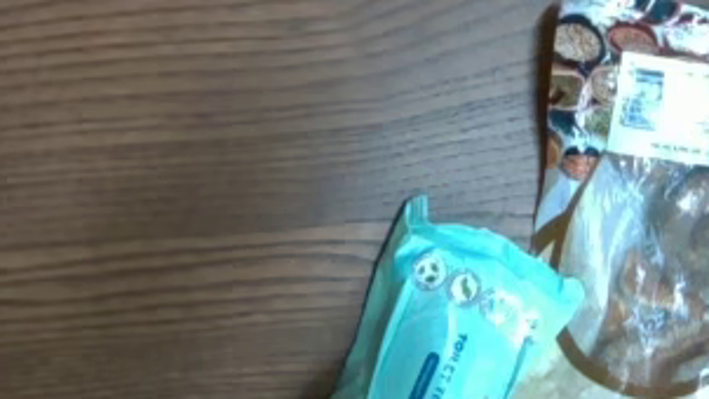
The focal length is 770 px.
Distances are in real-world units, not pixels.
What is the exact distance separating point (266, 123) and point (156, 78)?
0.164 ft

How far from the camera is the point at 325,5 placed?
1.057 feet

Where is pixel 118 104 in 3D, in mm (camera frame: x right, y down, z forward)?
(-98, -40, 322)

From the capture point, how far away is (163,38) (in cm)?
32.2

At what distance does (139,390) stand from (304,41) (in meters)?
0.16

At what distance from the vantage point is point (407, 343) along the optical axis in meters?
0.29

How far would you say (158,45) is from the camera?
322 mm

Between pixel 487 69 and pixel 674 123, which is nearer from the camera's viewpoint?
pixel 674 123

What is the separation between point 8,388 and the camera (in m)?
0.32

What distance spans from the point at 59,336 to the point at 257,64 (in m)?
0.14

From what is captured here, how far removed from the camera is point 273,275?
319mm

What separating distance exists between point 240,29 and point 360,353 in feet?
0.47

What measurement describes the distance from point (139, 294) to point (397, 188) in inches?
4.54

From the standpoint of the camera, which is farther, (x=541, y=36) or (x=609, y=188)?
(x=541, y=36)

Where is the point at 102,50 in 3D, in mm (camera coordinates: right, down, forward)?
(-106, -63, 322)

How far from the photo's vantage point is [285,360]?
1.044ft

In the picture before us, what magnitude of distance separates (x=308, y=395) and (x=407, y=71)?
0.14m

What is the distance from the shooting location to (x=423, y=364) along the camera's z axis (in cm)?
28.9

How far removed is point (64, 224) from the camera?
0.32 metres

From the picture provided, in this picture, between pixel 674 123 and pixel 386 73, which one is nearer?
pixel 674 123

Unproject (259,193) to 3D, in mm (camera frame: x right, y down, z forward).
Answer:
(-39, -3, 320)
